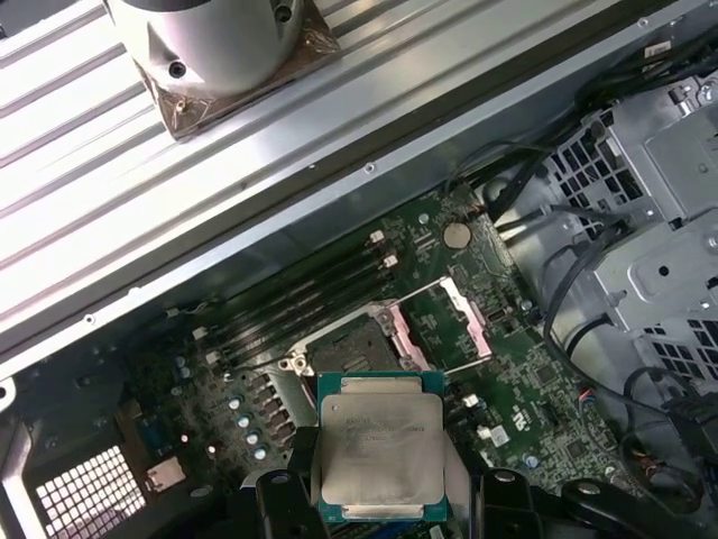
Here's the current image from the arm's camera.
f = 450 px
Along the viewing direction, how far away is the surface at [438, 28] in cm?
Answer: The surface at [438, 28] has a depth from the camera of 37.1 centimeters.
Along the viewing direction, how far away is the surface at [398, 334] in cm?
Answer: The surface at [398, 334] has a depth from the camera of 32.6 centimeters.
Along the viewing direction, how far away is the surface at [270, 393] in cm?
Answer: The surface at [270, 393] has a depth from the camera of 32.7 centimeters.
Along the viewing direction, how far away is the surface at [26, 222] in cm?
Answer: The surface at [26, 222] has a depth from the camera of 36.8 centimeters.
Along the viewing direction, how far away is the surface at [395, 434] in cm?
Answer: The surface at [395, 434] has a depth from the camera of 15.5 centimeters.
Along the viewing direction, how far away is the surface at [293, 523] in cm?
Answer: The surface at [293, 523] has a depth from the camera of 9.1 centimeters.
